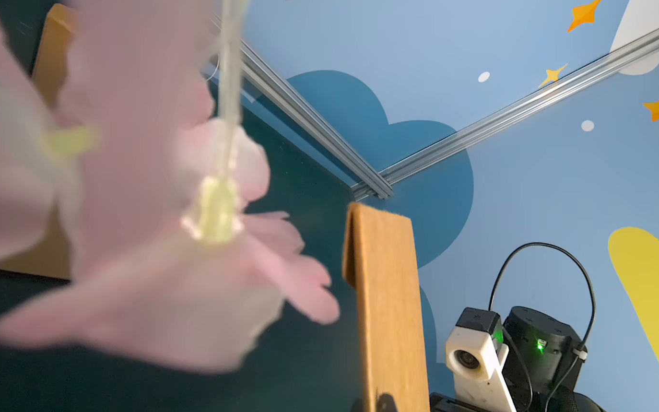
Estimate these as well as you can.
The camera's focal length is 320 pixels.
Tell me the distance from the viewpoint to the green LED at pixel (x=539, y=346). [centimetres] It's 26.5 centimetres away.
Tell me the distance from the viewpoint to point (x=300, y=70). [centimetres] It's 56.6 centimetres away.
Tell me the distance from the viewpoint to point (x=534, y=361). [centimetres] It's 26.2 centimetres away.
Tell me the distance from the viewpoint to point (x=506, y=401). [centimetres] It's 21.4 centimetres away.
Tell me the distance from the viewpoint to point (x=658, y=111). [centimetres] It's 59.9 centimetres away.
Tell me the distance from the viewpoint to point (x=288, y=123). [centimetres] It's 63.0 centimetres away.
